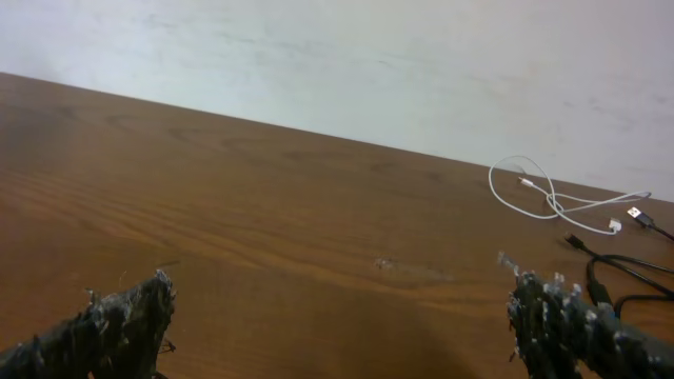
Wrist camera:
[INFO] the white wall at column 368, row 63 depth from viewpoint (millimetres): 554
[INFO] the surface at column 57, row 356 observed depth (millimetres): 63
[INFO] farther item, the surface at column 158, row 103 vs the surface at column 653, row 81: surface at column 158, row 103
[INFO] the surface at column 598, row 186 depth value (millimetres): 597
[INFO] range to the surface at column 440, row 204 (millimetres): 474
